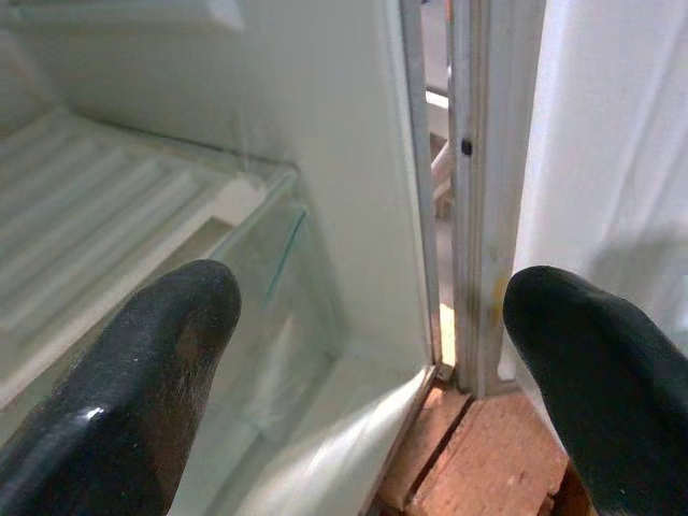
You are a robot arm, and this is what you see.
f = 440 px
Is pixel 602,45 further back in the scene than pixel 482,63? Answer yes or no.
=> No.
Is pixel 443,409 further back in the scene than pixel 532,285? Answer yes or no.
=> Yes.
Is pixel 532,103 further back in the scene than pixel 645,449? Answer yes or no.
=> Yes.
